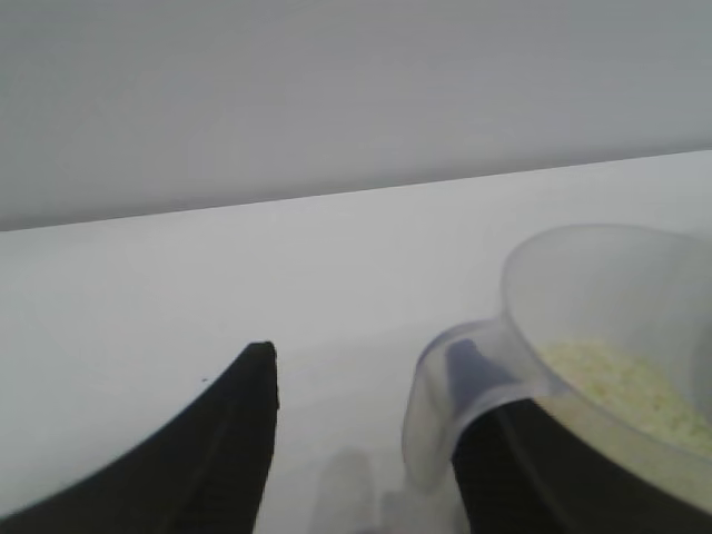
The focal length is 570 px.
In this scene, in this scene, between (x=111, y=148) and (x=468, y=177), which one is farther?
(x=468, y=177)

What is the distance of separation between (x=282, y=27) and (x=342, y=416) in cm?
17.2

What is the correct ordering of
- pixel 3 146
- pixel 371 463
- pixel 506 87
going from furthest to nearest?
pixel 506 87
pixel 3 146
pixel 371 463

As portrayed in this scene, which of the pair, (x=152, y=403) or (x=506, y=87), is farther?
(x=506, y=87)

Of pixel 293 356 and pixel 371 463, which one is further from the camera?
pixel 293 356

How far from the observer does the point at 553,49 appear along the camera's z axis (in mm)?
316

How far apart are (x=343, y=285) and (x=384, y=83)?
0.111 metres

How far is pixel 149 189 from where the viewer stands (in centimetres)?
27.7

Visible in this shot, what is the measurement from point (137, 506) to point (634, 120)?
383 mm

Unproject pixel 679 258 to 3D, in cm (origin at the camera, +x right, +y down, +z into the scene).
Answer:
(15.6, 0.3, 28.5)

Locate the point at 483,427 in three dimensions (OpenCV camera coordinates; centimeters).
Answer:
(2.0, 2.9, 9.5)

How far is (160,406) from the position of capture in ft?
0.588

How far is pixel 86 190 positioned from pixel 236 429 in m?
0.215

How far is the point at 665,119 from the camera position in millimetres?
382

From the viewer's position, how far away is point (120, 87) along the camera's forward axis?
0.246 meters

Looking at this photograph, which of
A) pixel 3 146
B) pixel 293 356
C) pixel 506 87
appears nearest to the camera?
pixel 293 356

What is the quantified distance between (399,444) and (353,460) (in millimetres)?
16

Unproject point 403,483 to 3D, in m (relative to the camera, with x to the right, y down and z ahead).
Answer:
(0.011, 0.066, 0.164)

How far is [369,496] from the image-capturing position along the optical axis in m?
0.160

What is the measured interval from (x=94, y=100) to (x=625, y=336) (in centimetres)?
24.0

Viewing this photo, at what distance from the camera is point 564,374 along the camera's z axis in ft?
0.683

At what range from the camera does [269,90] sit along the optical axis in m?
0.270

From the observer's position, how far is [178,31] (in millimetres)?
242
